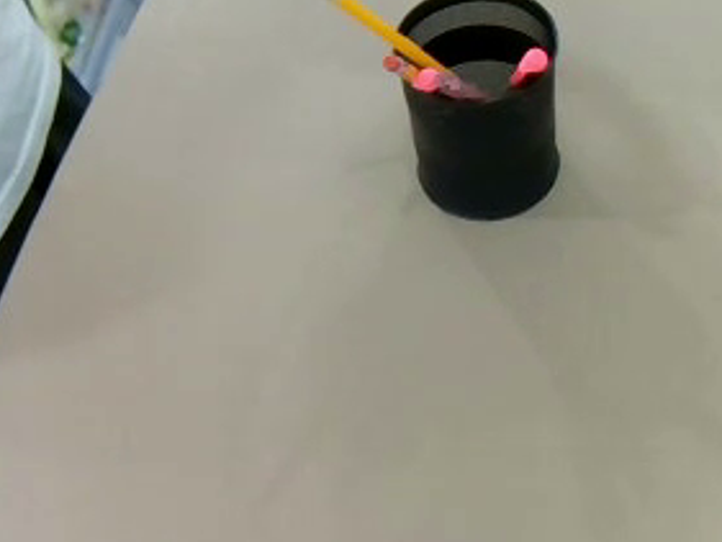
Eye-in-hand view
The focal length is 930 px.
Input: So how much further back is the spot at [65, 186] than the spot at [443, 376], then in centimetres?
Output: 11.7 cm.
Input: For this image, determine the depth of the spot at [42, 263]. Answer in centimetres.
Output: 56.1 cm.
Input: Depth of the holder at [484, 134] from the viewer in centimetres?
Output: 45.4 cm.
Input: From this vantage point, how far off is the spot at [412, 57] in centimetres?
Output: 43.4 cm.
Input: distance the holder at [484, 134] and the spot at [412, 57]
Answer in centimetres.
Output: 5.4 cm.
